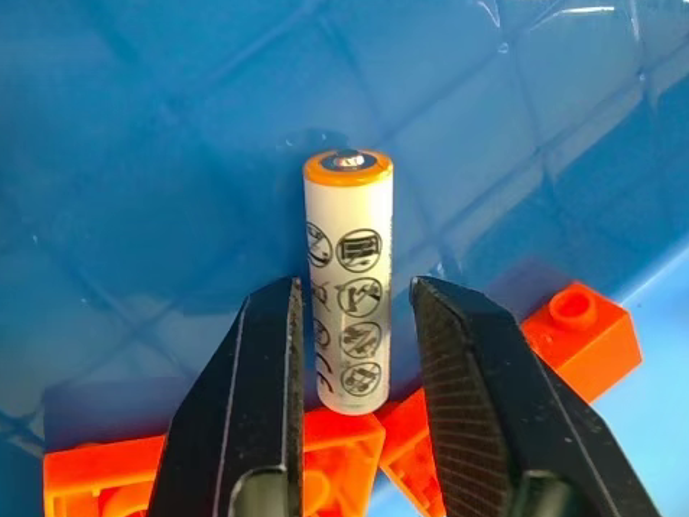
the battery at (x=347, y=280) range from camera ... 0.09 m.
